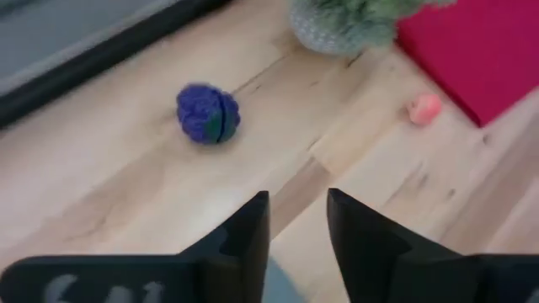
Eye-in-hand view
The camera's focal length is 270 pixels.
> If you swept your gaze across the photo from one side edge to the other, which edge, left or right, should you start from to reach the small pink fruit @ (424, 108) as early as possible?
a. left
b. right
b.
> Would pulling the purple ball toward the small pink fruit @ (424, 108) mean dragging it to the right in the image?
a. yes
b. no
a.
